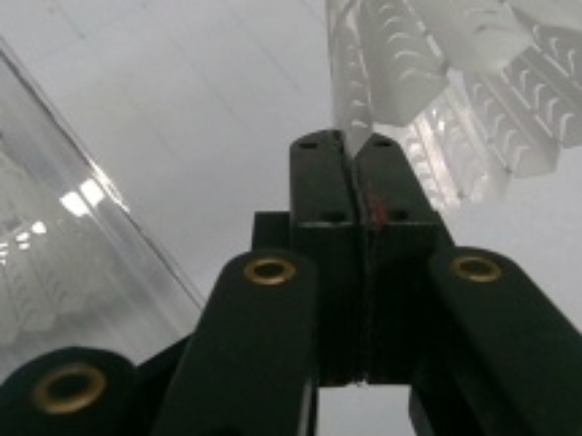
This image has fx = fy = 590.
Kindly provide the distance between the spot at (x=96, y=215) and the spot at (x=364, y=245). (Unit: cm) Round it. 15 centimetres
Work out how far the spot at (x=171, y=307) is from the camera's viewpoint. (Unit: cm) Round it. 21 centimetres
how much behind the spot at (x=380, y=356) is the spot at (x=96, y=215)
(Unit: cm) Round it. 13 centimetres
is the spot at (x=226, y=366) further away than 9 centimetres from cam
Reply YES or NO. NO
